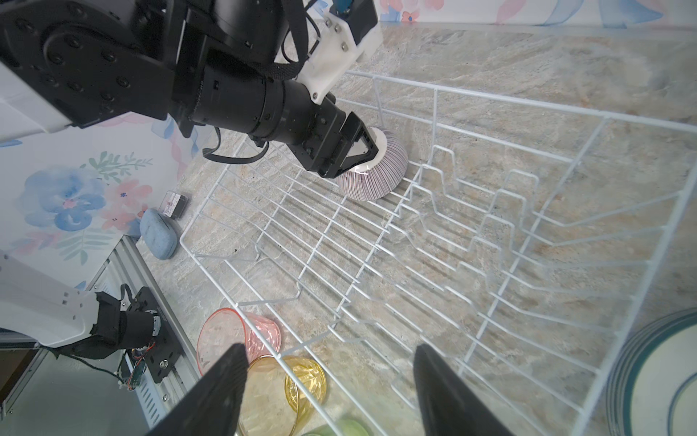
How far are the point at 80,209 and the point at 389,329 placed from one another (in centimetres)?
73.4

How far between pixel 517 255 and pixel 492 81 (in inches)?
9.90

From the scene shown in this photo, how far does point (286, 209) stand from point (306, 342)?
0.706ft

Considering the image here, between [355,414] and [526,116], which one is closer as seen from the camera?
[355,414]

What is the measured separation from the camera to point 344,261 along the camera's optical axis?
37.5 centimetres

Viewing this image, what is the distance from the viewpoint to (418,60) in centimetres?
44.3

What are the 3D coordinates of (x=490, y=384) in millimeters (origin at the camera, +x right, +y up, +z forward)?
(171, -166, 259)

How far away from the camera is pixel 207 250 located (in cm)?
51.2

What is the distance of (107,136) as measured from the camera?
1.840 feet

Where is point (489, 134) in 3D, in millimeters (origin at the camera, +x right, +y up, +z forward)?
(227, 111, 346)

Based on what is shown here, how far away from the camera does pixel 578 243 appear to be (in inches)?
10.50

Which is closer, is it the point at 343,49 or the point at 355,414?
the point at 343,49

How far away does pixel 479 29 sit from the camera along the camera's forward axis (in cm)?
41.0

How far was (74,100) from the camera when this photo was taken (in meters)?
0.143

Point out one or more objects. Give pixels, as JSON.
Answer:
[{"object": "stacked plates", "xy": [652, 370]}]

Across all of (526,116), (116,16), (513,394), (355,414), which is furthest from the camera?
(526,116)

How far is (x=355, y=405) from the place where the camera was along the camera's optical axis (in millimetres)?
305

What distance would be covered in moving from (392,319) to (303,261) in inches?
6.37
